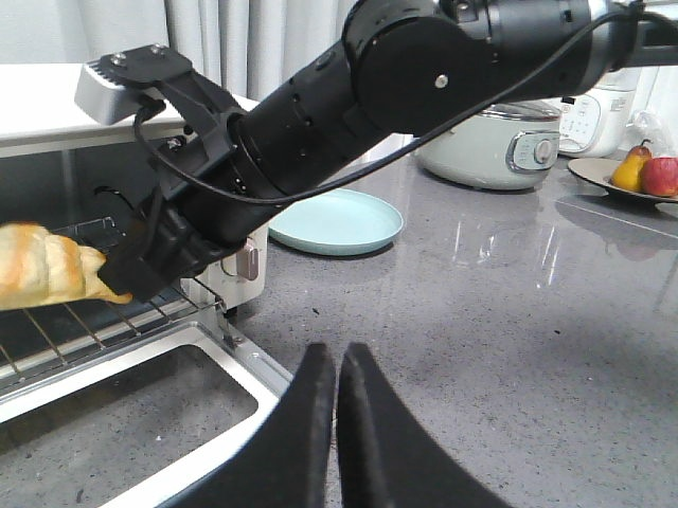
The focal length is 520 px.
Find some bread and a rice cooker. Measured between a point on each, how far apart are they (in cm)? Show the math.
Bread: at (42, 265), depth ≈ 29.9 cm
Rice cooker: at (493, 143), depth ≈ 83.2 cm
Offset across the image ≈ 44.2 cm
Depth offset = 83.2 − 29.9 = 53.3 cm
Distance = √(offset across the image² + depth offset²) = √(44.2² + 53.3²) = 69.2 cm
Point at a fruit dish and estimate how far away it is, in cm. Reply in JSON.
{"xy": [596, 169], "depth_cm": 97.0}
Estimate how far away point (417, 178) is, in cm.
91.1
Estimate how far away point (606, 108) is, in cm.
108.1
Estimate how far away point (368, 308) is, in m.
0.528
